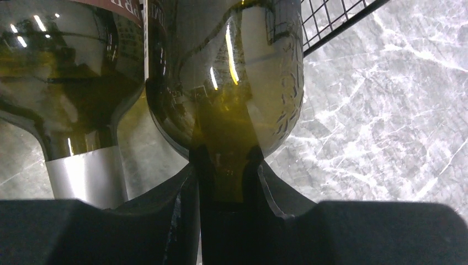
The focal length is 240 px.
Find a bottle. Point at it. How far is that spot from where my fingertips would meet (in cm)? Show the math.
Where the fingertips would meet: at (229, 161), depth ~ 14.9 cm
Bottle: at (224, 77), depth ~ 9.1 cm
Forward = object depth - fingertip depth = 9.1 - 14.9 = -5.8 cm
Right of the fingertips ~ 0.1 cm
Down from the fingertips ~ -3.9 cm
Total distance = sqrt(forward**2 + right**2 + down**2) = sqrt((-5.8)**2 + 0.1**2 + (-3.9)**2) = 7.0 cm
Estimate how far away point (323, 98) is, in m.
0.21
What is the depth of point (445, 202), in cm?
24.3
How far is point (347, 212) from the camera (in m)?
0.03
